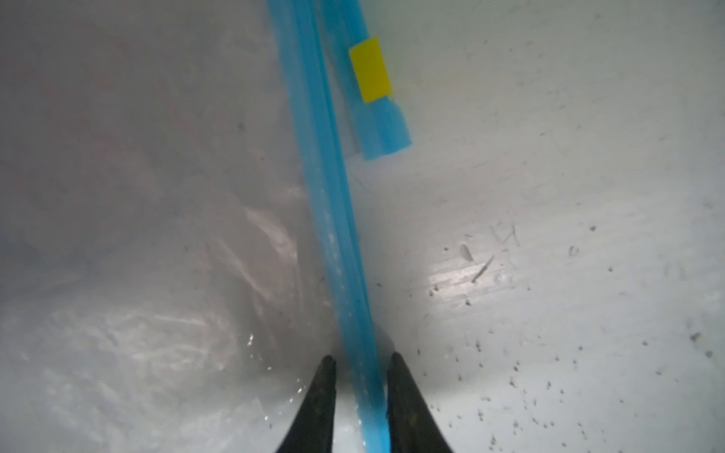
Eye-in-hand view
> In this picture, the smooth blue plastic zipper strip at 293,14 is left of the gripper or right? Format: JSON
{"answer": "left"}
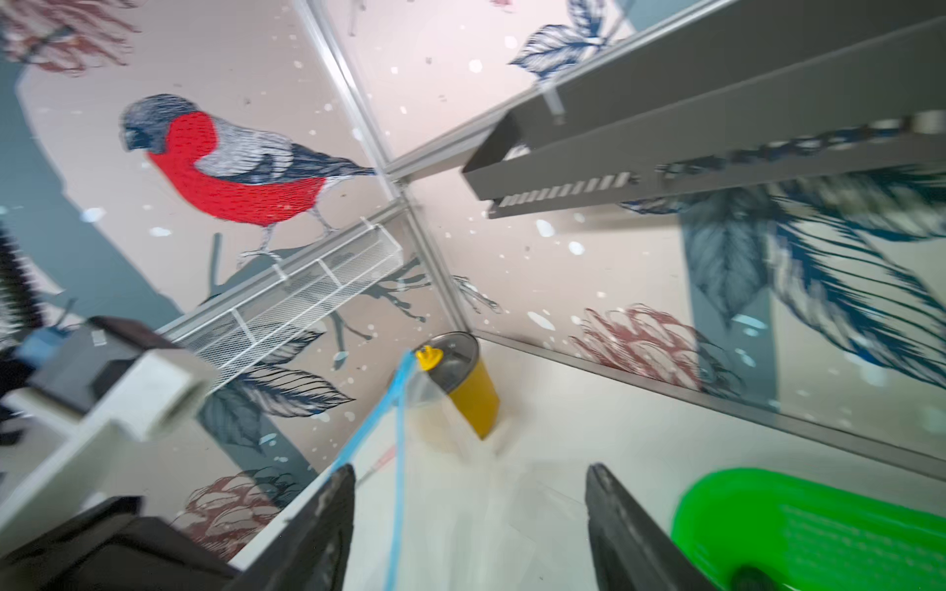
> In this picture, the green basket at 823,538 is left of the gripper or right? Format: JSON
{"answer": "right"}
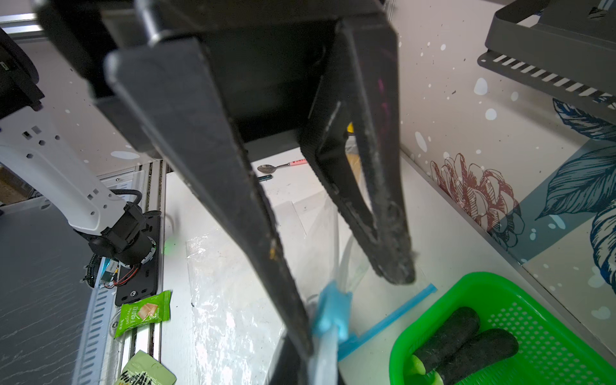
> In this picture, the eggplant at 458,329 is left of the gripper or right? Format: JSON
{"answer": "right"}
